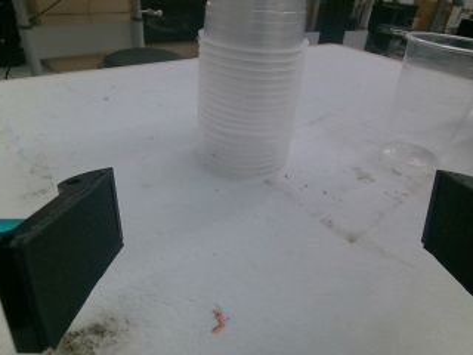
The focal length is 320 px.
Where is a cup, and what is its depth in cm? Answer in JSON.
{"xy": [453, 62], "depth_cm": 21.9}
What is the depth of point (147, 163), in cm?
23.5
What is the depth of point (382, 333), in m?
0.14
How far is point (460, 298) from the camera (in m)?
0.16
